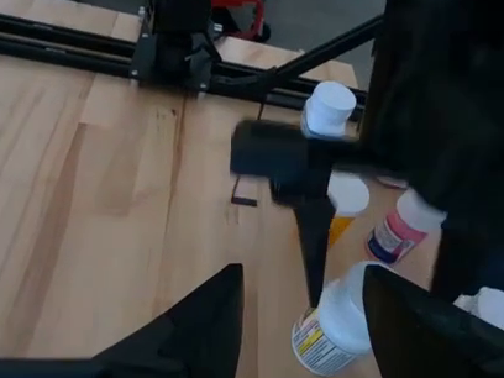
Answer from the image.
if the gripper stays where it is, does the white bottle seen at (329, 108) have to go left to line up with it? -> Yes.
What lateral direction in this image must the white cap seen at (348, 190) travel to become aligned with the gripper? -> Left.
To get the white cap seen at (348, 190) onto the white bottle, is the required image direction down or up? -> Up.
